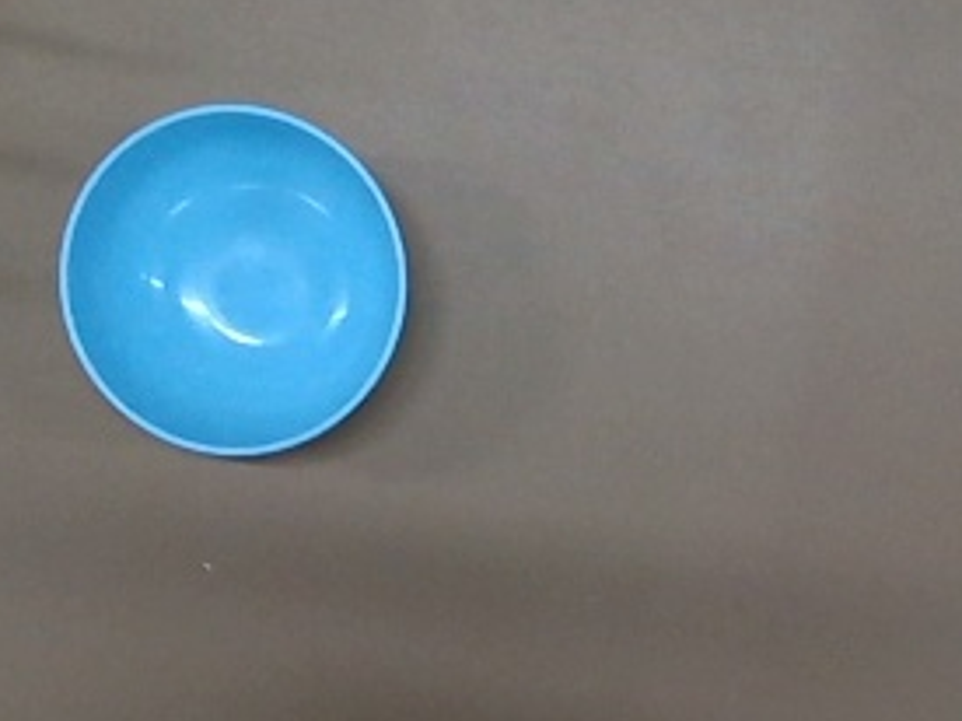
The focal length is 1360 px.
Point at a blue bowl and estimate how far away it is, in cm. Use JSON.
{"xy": [232, 271], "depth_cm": 55.9}
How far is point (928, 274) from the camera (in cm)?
56.6
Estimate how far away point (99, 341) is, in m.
0.536
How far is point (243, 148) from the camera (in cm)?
53.6
